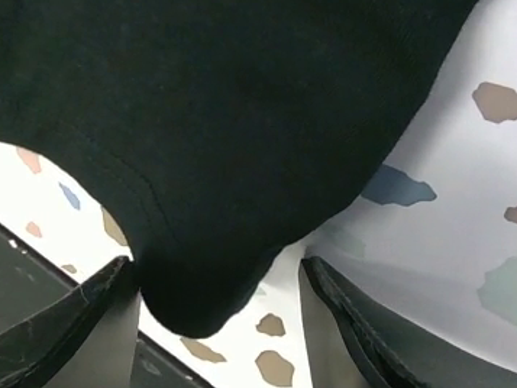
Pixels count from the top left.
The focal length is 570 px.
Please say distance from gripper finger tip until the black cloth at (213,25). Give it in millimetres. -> around 62 mm
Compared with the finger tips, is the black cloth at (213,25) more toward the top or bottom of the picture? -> top
